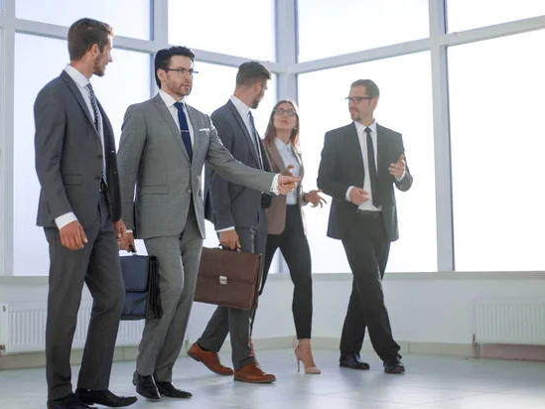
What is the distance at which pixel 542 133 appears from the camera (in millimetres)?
5887

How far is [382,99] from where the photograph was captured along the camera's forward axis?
678 cm

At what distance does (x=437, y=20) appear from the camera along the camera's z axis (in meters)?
6.33

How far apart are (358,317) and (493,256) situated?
50.0 inches

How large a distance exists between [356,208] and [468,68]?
1.76 meters

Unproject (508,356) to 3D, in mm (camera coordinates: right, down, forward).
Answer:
(1504, 970, 5819)

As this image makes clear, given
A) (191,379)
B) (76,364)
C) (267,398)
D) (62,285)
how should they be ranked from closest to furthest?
(62,285) → (267,398) → (191,379) → (76,364)

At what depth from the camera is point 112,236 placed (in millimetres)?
3415

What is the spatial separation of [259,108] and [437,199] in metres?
1.71

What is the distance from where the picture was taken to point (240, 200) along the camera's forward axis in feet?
14.2

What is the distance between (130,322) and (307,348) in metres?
1.55

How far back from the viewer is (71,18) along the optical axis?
5992 mm

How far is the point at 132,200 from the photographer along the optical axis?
3.76m

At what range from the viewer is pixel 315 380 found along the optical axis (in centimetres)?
454

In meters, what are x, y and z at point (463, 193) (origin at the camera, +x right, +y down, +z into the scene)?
(1.30, -0.08, 6.25)

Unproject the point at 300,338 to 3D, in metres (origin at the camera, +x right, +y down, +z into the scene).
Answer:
(0.15, 0.71, 4.85)

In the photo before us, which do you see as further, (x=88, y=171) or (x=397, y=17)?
(x=397, y=17)

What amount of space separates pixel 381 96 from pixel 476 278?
5.24 feet

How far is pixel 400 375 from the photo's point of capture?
15.6 ft

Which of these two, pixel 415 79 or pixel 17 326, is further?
pixel 415 79

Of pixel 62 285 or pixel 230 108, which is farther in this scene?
pixel 230 108

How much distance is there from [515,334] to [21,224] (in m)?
3.17

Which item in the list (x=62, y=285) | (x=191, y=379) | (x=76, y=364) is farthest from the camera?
(x=76, y=364)
